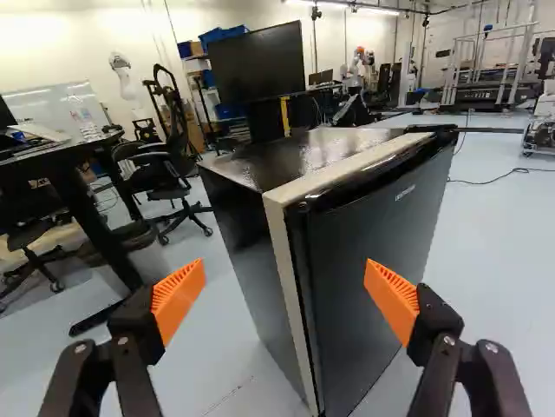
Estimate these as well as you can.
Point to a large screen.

258,63

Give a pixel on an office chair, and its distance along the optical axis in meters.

166,169, 1.43 metres

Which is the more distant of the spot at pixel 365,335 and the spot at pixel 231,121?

Between the spot at pixel 365,335 and the spot at pixel 231,121, the object deeper in the scene is the spot at pixel 231,121.

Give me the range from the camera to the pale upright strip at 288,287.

The camera sees the pale upright strip at 288,287 at a depth of 0.36 metres.

